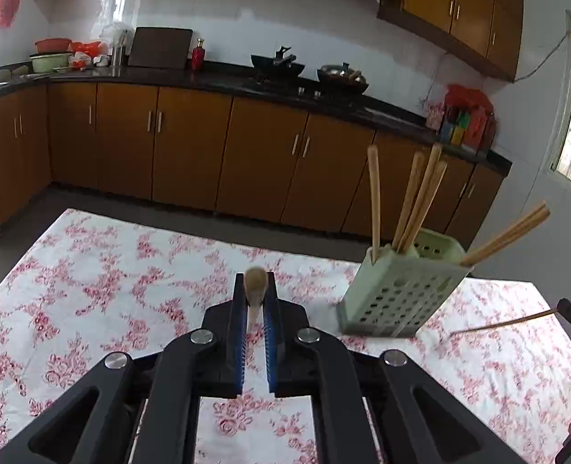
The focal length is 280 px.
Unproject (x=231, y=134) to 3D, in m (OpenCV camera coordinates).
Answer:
(-0.262, -0.476, 1.292)

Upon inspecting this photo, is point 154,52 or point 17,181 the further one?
point 154,52

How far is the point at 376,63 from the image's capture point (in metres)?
1.60

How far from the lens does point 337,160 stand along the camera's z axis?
1.42 meters

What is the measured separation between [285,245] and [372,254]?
1.26 meters

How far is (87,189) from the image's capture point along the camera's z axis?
1428 mm

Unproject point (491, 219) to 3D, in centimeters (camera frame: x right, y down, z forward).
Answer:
(154.6, -5.5, 165.6)

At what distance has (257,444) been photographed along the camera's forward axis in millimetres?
200

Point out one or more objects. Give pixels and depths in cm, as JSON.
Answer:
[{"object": "wooden chopstick", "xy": [256, 282], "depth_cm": 11.2}, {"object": "green perforated holder", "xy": [401, 293], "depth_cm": 30.1}, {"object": "floral tablecloth", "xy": [98, 289], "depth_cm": 28.0}]

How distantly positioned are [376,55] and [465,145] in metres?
0.90

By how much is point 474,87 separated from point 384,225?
58.36 inches

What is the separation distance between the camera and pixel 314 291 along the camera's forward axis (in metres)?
0.39

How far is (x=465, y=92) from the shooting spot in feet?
5.23

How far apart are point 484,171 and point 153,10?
2473 mm

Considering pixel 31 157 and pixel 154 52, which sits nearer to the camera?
pixel 31 157

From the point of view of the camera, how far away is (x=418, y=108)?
70.50 inches

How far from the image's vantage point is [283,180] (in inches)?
57.40

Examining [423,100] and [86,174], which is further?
[423,100]
